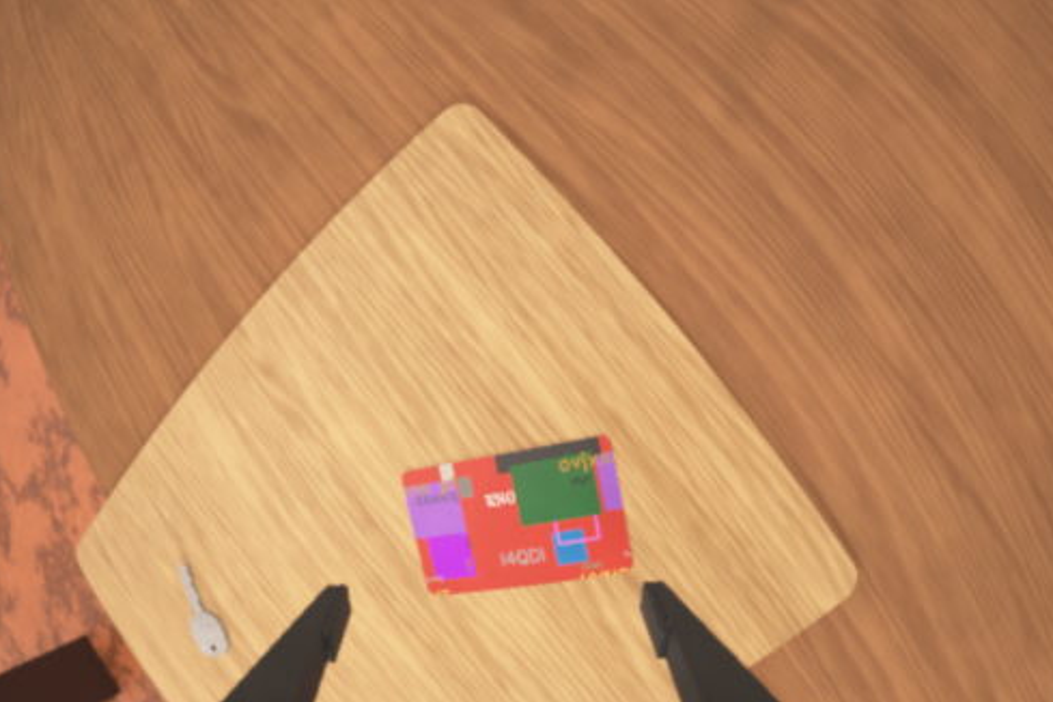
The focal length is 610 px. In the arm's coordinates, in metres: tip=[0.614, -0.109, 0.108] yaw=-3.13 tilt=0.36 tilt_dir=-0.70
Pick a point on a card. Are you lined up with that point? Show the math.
Card: pixel (520, 517)
Going straight down, the gripper lands at: (552, 521)
Offset right in the picture ≈ -0.013 m
Offset up in the picture ≈ 0.001 m
Picture right, in the arm's axes = (cos(yaw), sin(yaw)) = (cos(-3.13), sin(-3.13)) = (-1.000, -0.012)
Picture up, in the arm's axes = (-sin(yaw), cos(yaw)) = (0.012, -1.000)
Move = offset right × picture right + offset up × picture up = -0.013 × (-1.000, -0.012) + 0.001 × (0.012, -1.000) = (0.013, -0.001) m
New position = tip + move = (0.614, -0.109) + (0.013, -0.001) = (0.627, -0.110) m
Distance to move = √(0.013² + (-0.001)²) = 0.013 m
Lined up (within 0.02 m)? 0.013 < 0.02, so yes
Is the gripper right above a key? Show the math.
Key: pixel (205, 621)
Going straight down, the gripper lands at: (552, 521)
Offset right in the picture ≈ -0.181 m
Offset up in the picture ≈ -0.069 m
Picture right, in the arm's axes = (cos(yaw), sin(yaw)) = (cos(-3.13), sin(-3.13)) = (-1.000, -0.012)
Picture up, in the arm's axes = (-sin(yaw), cos(yaw)) = (0.012, -1.000)
Move = offset right × picture right + offset up × picture up = -0.181 × (-1.000, -0.012) + (-0.069) × (0.012, -1.000) = (0.180, 0.071) m
New position = tip + move = (0.614, -0.109) + (0.180, 0.071) = (0.794, -0.038) m
Distance to move = √(0.180² + 0.071²) = 0.193 m
Lined up (within 0.02 m)? 0.193 ≥ 0.02, so no
